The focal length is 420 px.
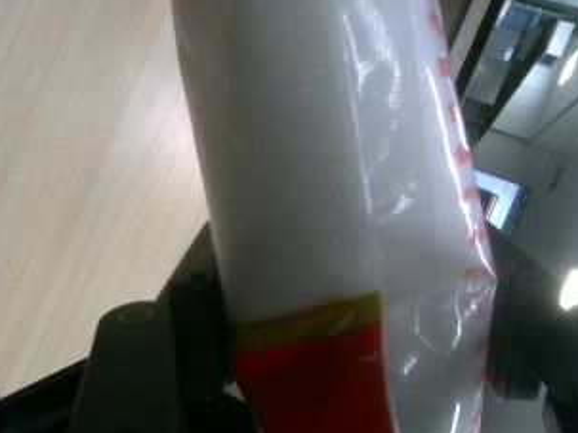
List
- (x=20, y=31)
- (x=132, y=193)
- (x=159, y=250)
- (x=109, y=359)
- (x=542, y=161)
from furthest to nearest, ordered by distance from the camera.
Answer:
1. (x=542, y=161)
2. (x=159, y=250)
3. (x=132, y=193)
4. (x=20, y=31)
5. (x=109, y=359)

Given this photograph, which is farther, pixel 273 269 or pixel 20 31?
pixel 20 31

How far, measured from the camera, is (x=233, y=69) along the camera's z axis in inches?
2.65

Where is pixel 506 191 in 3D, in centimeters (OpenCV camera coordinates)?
(226.5, -25.8, 422.0)

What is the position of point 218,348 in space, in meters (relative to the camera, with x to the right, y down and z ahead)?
(-0.013, 0.024, 0.077)

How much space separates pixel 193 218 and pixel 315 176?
336mm

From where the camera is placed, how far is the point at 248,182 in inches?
2.80

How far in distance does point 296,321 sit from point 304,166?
27 millimetres

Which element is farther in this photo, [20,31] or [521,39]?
[521,39]

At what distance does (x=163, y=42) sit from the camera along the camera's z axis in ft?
0.848

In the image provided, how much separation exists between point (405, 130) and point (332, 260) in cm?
2.6

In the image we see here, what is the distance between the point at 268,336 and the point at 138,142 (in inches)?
9.30

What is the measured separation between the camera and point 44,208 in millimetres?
231

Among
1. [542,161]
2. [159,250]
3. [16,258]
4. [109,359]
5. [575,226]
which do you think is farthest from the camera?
[542,161]

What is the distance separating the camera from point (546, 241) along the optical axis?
3.856 meters

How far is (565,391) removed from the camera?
0.201ft

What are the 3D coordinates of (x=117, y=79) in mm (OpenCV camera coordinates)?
(-98, -78, 238)

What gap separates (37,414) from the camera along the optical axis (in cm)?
6.4

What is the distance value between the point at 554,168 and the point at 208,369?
16.366 feet

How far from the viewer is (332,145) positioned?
0.068 metres

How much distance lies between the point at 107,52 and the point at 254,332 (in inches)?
8.15

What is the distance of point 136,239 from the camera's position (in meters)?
0.321

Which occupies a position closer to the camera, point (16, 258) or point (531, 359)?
point (531, 359)
